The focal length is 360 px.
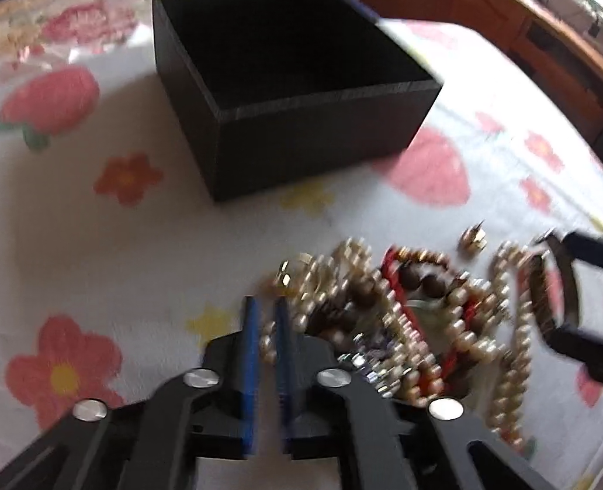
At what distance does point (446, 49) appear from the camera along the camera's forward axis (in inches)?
12.64

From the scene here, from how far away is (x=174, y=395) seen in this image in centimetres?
7.0

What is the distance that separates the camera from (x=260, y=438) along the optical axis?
0.124 m

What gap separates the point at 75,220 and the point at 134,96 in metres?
0.096

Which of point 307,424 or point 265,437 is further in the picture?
point 265,437

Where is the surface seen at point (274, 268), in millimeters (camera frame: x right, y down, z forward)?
(-12, 10, 161)

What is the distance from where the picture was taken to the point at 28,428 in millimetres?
100

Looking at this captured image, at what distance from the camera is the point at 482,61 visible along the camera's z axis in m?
0.333

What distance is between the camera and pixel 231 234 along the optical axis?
0.164 metres

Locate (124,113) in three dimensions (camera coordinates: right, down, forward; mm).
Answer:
(-106, -78, 187)

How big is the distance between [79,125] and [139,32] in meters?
0.663

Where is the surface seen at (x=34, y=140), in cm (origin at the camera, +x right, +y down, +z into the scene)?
(-15.8, -6.0, 16.4)

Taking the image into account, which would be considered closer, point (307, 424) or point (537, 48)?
point (307, 424)

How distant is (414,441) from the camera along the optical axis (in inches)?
2.71

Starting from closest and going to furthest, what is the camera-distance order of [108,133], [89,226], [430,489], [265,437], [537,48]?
[430,489] → [265,437] → [89,226] → [108,133] → [537,48]

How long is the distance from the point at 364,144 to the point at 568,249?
0.128 metres

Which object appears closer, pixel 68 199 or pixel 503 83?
pixel 68 199

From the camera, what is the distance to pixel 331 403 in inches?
2.99

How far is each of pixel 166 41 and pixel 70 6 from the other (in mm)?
1005

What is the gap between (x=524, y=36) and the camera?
93.1cm

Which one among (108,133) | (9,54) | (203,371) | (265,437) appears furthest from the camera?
(9,54)

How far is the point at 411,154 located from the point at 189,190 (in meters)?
0.139

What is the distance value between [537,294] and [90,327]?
0.617 ft
